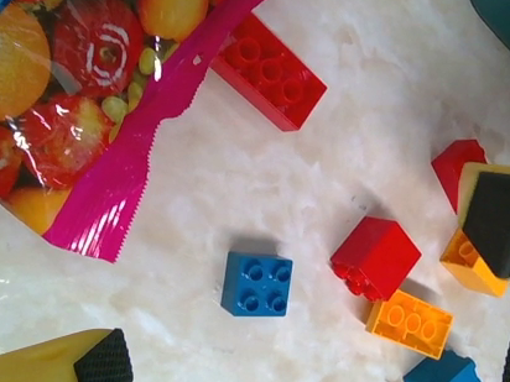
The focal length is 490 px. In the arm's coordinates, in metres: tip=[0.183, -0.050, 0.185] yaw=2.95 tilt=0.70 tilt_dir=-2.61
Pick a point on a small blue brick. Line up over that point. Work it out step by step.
Small blue brick: at (258, 282)
Going straight down, the gripper lands at: (129, 241)
Gap right in the image ~ 0.062 m
Gap up in the image ~ -0.024 m
Image right, in the arm's axes = (cos(yaw), sin(yaw)) = (cos(2.95), sin(2.95)) = (-0.982, 0.190)
Image up, in the arm's axes = (-sin(yaw), cos(yaw)) = (-0.190, -0.982)
Move = gap right * image right + gap up * image up = 0.062 * (-0.982, 0.190) + (-0.024) * (-0.190, -0.982) = (-0.056, 0.035) m
Goal = tip + move = (0.183, -0.050) + (-0.056, 0.035) = (0.127, -0.015) m
Distance to move = sqrt((-0.056)**2 + 0.035**2) = 0.066 m
Already lined up (within 0.02 m)? 0.066 >= 0.02, so no
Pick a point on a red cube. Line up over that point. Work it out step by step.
Red cube: at (375, 256)
Going straight down, the gripper lands at: (129, 241)
Gap right in the image ~ 0.131 m
Gap up in the image ~ -0.013 m
Image right, in the arm's axes = (cos(yaw), sin(yaw)) = (cos(2.95), sin(2.95)) = (-0.982, 0.190)
Image up, in the arm's axes = (-sin(yaw), cos(yaw)) = (-0.190, -0.982)
Move = gap right * image right + gap up * image up = 0.131 * (-0.982, 0.190) + (-0.013) * (-0.190, -0.982) = (-0.126, 0.038) m
Goal = tip + move = (0.183, -0.050) + (-0.126, 0.038) = (0.057, -0.012) m
Distance to move = sqrt((-0.126)**2 + 0.038**2) = 0.132 m
Already lined up (within 0.02 m)? 0.132 >= 0.02, so no
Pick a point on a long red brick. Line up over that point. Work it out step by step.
Long red brick: at (270, 69)
Going straight down, the gripper lands at: (129, 241)
Gap right in the image ~ 0.068 m
Gap up in the image ~ 0.091 m
Image right, in the arm's axes = (cos(yaw), sin(yaw)) = (cos(2.95), sin(2.95)) = (-0.982, 0.190)
Image up, in the arm's axes = (-sin(yaw), cos(yaw)) = (-0.190, -0.982)
Move = gap right * image right + gap up * image up = 0.068 * (-0.982, 0.190) + 0.091 * (-0.190, -0.982) = (-0.084, -0.076) m
Goal = tip + move = (0.183, -0.050) + (-0.084, -0.076) = (0.099, -0.126) m
Distance to move = sqrt((-0.084)**2 + (-0.076)**2) = 0.113 m
Already lined up (within 0.02 m)? 0.113 >= 0.02, so no
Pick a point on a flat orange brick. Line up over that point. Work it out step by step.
Flat orange brick: at (409, 324)
Going straight down, the gripper lands at: (129, 241)
Gap right in the image ~ 0.171 m
Gap up in the image ~ -0.065 m
Image right, in the arm's axes = (cos(yaw), sin(yaw)) = (cos(2.95), sin(2.95)) = (-0.982, 0.190)
Image up, in the arm's axes = (-sin(yaw), cos(yaw)) = (-0.190, -0.982)
Move = gap right * image right + gap up * image up = 0.171 * (-0.982, 0.190) + (-0.065) * (-0.190, -0.982) = (-0.156, 0.096) m
Goal = tip + move = (0.183, -0.050) + (-0.156, 0.096) = (0.027, 0.046) m
Distance to move = sqrt((-0.156)**2 + 0.096**2) = 0.183 m
Already lined up (within 0.02 m)? 0.183 >= 0.02, so no
